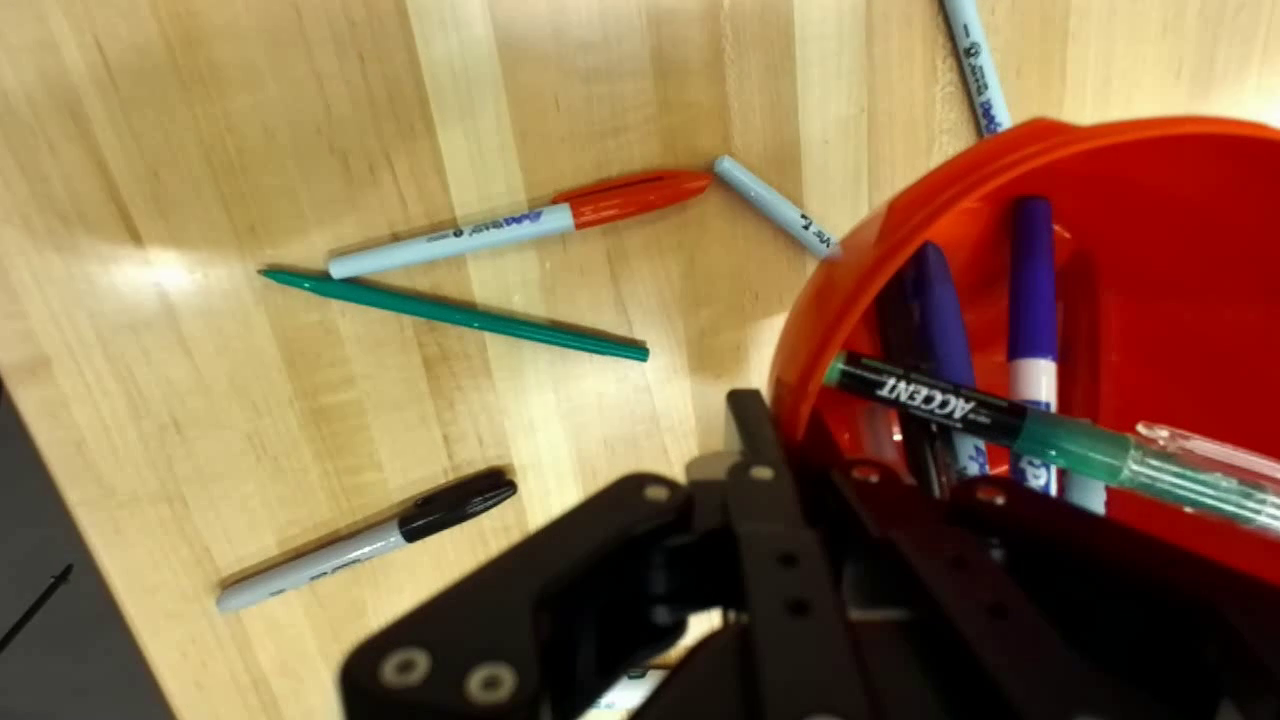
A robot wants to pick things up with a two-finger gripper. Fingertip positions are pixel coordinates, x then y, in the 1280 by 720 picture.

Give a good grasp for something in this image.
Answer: [[521, 179], [587, 380]]

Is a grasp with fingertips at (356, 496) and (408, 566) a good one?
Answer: Yes

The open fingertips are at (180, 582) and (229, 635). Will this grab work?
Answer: No

